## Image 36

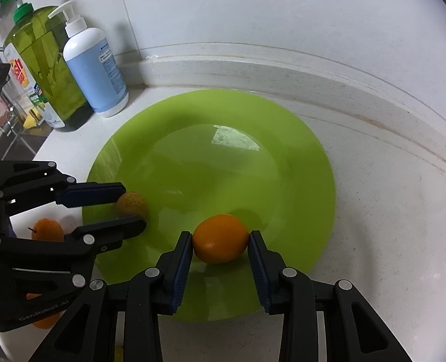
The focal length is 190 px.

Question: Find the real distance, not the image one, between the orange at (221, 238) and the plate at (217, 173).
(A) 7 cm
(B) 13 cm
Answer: A

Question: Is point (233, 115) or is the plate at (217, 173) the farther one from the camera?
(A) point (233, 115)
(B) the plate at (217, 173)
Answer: A

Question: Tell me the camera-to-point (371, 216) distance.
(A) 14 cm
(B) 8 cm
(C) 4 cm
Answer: A

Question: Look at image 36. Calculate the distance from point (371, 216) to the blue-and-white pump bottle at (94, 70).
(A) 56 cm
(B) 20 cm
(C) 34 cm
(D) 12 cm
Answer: C

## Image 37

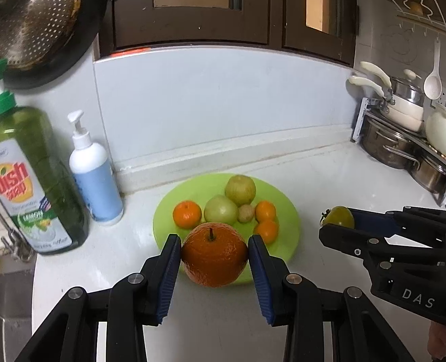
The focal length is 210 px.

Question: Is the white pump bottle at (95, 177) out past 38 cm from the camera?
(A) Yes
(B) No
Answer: B

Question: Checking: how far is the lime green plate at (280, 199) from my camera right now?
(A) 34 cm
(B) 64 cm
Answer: A

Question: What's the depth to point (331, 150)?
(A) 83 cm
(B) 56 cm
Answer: B

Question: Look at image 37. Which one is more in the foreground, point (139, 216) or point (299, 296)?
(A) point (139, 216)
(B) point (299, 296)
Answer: B

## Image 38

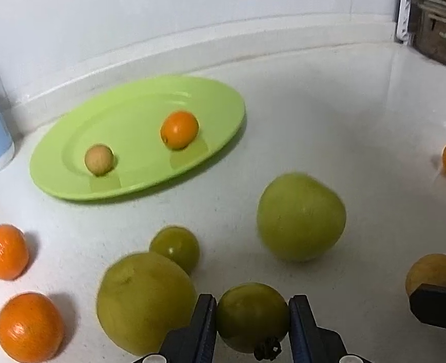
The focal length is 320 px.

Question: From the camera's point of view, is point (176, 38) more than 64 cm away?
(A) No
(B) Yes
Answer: A

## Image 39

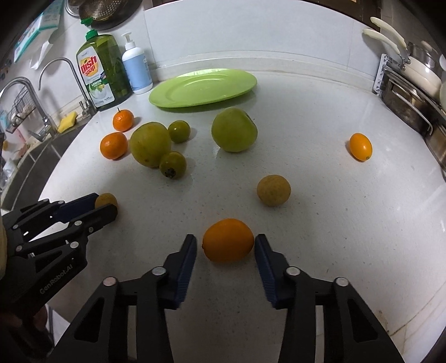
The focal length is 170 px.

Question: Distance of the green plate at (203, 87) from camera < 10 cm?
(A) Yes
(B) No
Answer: B

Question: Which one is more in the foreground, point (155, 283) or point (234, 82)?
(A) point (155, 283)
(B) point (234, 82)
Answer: A

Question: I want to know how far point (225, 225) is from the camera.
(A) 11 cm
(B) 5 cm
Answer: A

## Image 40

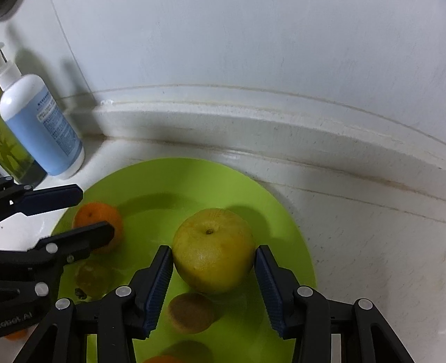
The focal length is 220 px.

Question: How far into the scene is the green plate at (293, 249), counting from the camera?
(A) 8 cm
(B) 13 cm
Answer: B

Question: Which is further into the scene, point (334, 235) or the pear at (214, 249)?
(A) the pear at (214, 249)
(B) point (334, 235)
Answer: B

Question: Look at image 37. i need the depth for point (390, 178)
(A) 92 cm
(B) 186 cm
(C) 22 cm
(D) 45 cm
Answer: D

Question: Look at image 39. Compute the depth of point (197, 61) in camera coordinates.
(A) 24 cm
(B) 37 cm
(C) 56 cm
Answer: B

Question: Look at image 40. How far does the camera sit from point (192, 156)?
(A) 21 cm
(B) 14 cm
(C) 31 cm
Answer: A

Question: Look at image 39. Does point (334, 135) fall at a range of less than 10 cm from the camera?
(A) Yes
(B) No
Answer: B

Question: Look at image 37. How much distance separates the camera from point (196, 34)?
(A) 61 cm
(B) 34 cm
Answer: B

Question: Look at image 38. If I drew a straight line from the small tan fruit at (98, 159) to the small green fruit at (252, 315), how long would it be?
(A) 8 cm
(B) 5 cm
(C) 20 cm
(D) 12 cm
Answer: C

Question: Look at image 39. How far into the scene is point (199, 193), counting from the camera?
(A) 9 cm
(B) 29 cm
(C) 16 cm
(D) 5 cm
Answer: C

